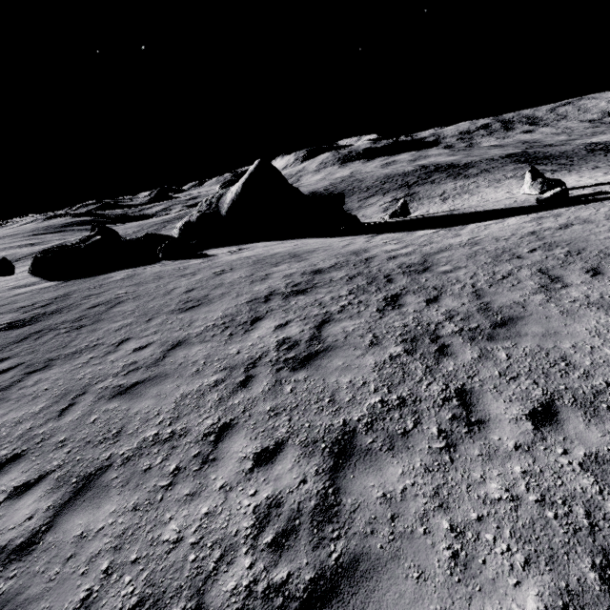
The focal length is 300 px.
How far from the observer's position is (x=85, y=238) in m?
24.8

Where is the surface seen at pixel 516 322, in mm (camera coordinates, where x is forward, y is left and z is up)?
(6562, -4542, -379)

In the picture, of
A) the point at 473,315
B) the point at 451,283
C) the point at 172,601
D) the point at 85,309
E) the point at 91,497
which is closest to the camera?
the point at 172,601

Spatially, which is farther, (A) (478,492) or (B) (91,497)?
(B) (91,497)

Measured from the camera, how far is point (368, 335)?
7211mm

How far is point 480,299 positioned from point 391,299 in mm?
2214

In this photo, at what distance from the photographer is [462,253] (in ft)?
36.1

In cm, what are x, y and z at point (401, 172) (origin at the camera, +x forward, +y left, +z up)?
(7075, -2244, 3062)

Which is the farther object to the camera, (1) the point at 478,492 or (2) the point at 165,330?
(2) the point at 165,330

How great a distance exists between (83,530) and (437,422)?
5.26 metres

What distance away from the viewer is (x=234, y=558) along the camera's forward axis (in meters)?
3.55

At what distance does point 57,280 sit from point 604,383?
993 inches

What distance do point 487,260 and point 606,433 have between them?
22.8ft

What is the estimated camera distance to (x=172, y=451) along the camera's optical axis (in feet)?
16.9

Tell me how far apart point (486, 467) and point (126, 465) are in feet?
17.9

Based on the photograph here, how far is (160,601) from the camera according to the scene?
3.30 m

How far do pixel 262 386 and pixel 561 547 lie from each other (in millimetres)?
4745

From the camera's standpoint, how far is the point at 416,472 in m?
4.05

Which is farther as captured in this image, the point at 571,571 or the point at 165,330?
the point at 165,330

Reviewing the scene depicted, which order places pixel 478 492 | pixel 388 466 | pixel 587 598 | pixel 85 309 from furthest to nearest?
1. pixel 85 309
2. pixel 388 466
3. pixel 478 492
4. pixel 587 598

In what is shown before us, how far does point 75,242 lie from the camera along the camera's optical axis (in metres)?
24.5

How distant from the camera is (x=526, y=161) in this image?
6281 centimetres

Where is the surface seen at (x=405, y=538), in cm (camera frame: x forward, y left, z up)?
(340, -112, -261)
